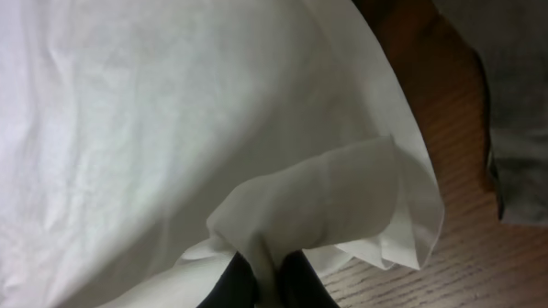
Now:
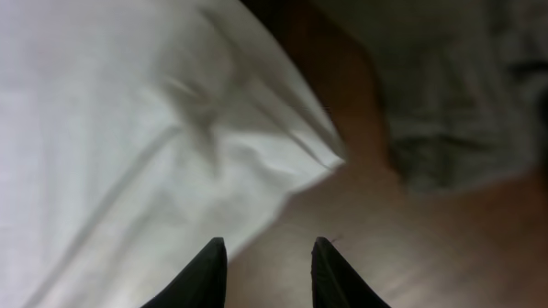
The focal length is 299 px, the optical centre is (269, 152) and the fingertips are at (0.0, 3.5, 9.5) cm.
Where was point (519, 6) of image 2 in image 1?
out of view
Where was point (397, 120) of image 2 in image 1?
[504, 139]
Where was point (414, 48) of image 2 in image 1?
[546, 59]
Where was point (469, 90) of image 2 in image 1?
out of view
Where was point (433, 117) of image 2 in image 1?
out of view
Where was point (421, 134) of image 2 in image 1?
[533, 157]
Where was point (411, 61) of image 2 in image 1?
[538, 74]
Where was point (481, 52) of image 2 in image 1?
out of view
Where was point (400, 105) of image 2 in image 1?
[511, 125]
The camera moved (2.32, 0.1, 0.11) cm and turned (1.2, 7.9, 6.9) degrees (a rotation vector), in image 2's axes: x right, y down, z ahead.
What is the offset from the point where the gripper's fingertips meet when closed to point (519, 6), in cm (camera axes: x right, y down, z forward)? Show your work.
In image 1: out of view, so can't triangulate
Estimated depth: about 10.9 cm
Right of the camera = (x - centre x) * depth / focal length = (519 - 269) * 10.9 / 299 = 9.1 cm
Down from the camera = (y - centre y) * depth / focal length = (6 - 152) * 10.9 / 299 = -5.3 cm
From the fingertips = (right, down, depth) - fingertips = (9.1, -5.3, 10.9) - (0.0, 3.5, 9.5) = (9.1, -8.8, 1.4) cm
Would closing now pinch that exact spot? no
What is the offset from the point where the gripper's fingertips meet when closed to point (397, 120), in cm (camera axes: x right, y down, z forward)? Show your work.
In image 1: (504, 139)
Lens distortion: small
Corrected for the turn = (504, 139) rotated by (-1.2, -7.9, -6.9) degrees = (441, 123)
Shift in x = 441 - 397 = 44 px
Pixels from centre = 441 - 269 = 172 px
Depth = (focal length * move right - pixels from centre * move ahead) / shift = (299 * 2.32 - 172 * 0.11) / 44 = (693.68 - 18.92) / 44 = 674.76 / 44 = 15.3 cm
Right of the camera = (x - centre x) * depth / focal length = (397 - 269) * 15.3 / 299 = 6.5 cm
Down from the camera = (y - centre y) * depth / focal length = (120 - 152) * 15.3 / 299 = -1.6 cm
From the fingertips = (right, down, depth) - fingertips = (6.5, -1.6, 15.3) - (0.0, 3.5, 9.5) = (6.5, -5.1, 5.8) cm
Would closing now pinch that exact spot? no
